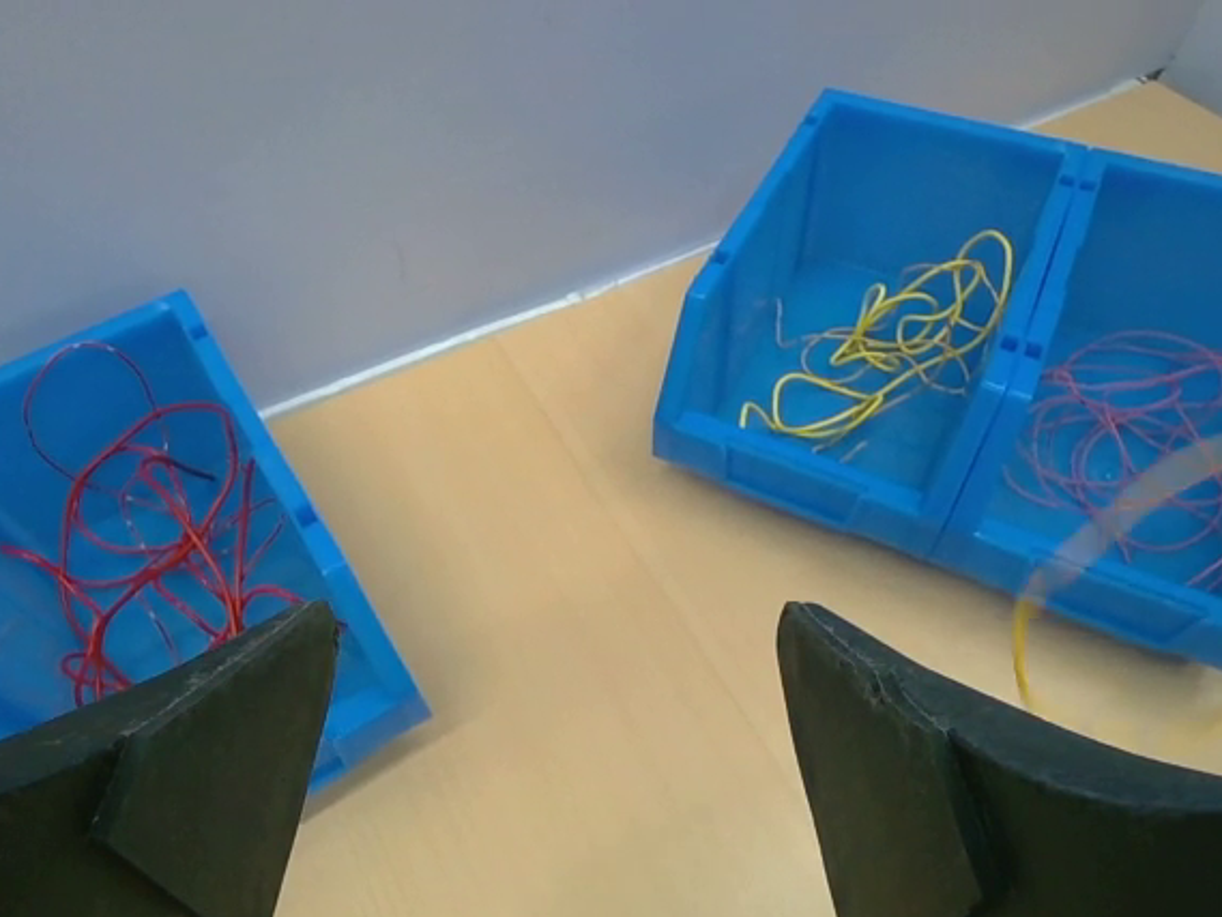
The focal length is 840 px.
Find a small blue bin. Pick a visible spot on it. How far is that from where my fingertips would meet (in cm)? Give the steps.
Where the fingertips would meet: at (555, 619), depth ≈ 14.9 cm
Small blue bin: at (879, 187), depth ≈ 51.8 cm
Forward = object depth - fingertip depth = 51.8 - 14.9 = 36.9 cm
Right of the fingertips ≈ 18.6 cm
Down from the fingertips ≈ -22.7 cm
Distance = sqrt(forward^2 + right^2 + down^2) = sqrt(36.9^2 + 18.6^2 + (-22.7)^2) = 47.1 cm
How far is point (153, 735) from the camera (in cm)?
8.9
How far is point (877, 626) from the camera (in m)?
0.425
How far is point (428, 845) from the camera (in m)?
0.375
